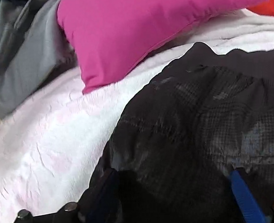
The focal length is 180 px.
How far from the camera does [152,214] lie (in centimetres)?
9.6

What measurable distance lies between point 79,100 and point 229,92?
22.9 cm

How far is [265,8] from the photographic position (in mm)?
392

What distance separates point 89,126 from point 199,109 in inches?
6.01

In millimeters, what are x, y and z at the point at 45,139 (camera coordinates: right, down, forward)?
(-152, 41, 262)

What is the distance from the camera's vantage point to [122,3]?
263 millimetres

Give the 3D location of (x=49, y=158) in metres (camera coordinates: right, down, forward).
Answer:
(-0.128, 0.062, 0.229)

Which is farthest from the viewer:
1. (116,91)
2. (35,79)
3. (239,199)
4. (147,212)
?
(35,79)

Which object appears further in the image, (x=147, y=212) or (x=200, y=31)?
(x=200, y=31)

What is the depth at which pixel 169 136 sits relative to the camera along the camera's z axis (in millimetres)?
130

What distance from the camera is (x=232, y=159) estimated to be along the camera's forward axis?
0.343 feet

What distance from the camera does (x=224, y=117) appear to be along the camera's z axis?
0.418ft

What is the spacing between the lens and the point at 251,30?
30.3cm

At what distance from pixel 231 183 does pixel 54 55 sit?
0.401 metres

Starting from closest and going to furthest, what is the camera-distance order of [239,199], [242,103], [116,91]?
1. [239,199]
2. [242,103]
3. [116,91]

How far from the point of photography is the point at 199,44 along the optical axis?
0.842ft

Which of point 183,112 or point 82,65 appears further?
point 82,65

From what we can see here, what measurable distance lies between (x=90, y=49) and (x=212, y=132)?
0.241 m

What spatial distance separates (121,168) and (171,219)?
0.053 meters

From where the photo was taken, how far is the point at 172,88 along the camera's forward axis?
166 mm

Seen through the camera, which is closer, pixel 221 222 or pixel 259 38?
pixel 221 222

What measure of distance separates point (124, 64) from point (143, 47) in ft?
0.135

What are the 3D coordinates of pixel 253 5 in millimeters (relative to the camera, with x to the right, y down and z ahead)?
(208, -214, 247)
